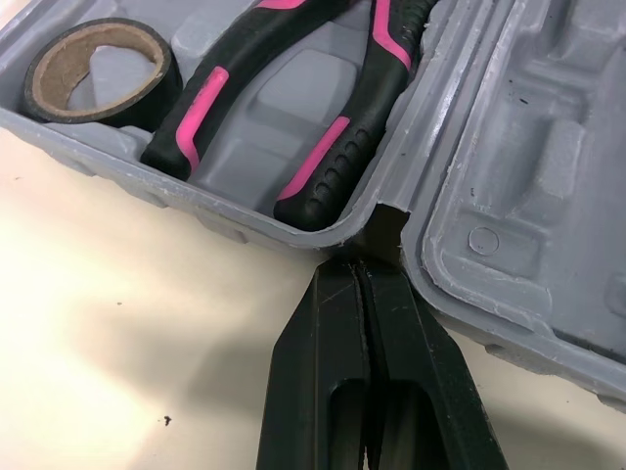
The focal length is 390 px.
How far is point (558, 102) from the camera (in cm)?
10.8
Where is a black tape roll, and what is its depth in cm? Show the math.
Pixel: (60, 68)
Edge pixels: (30, 64), (181, 79)
Size in the image = sqrt((181 - 30)**2 + (79 - 64)**2) = 152 px
Real size ~ 4.2 cm
Depth = focal length * real size / size in the image = 390 * 4.2 / 152 = 10.8 cm
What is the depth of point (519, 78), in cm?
10.9
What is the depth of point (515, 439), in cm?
8.3
